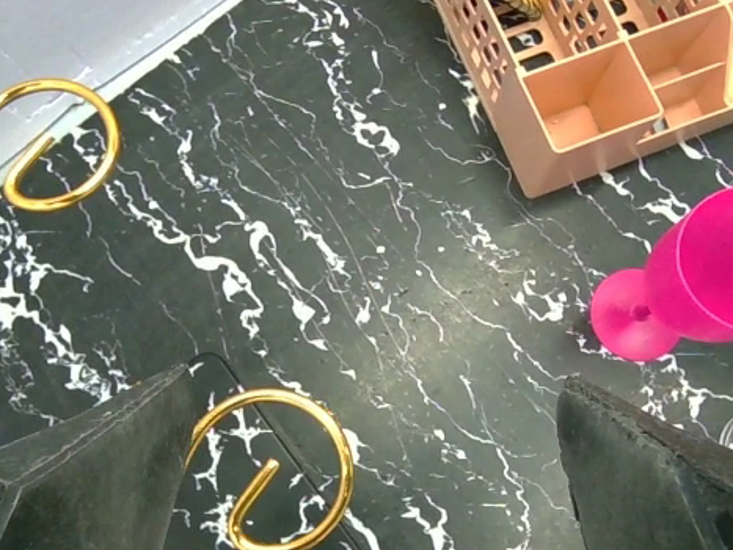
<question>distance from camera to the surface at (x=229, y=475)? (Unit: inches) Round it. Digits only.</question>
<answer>17</answer>
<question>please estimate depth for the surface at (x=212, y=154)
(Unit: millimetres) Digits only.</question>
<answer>527</answer>
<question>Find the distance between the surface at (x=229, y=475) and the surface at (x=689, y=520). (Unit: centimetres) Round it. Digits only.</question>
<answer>41</answer>
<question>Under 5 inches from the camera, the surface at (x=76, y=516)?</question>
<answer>Yes</answer>
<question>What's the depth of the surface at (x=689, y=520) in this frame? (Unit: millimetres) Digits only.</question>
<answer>81</answer>
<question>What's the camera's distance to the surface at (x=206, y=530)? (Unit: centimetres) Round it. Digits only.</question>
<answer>44</answer>
